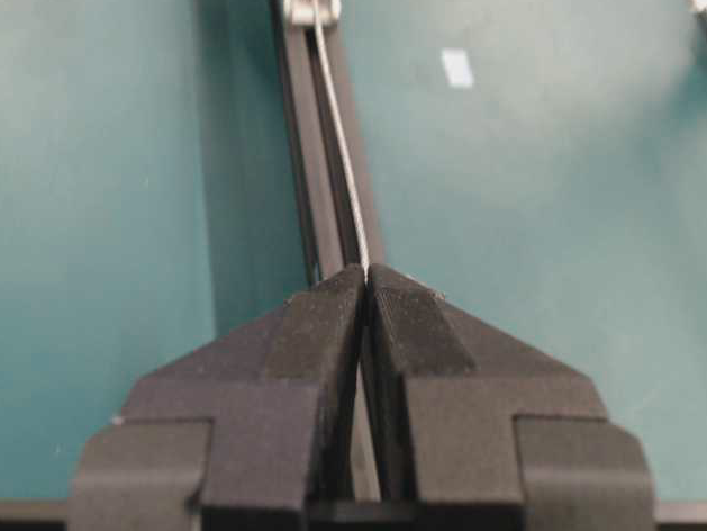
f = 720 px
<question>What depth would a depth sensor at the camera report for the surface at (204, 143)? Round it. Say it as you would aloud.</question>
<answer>Twenty-five centimetres.</answer>
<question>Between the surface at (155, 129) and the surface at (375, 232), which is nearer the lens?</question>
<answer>The surface at (375, 232).</answer>
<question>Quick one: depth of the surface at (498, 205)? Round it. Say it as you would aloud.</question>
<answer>Twenty-seven centimetres.</answer>
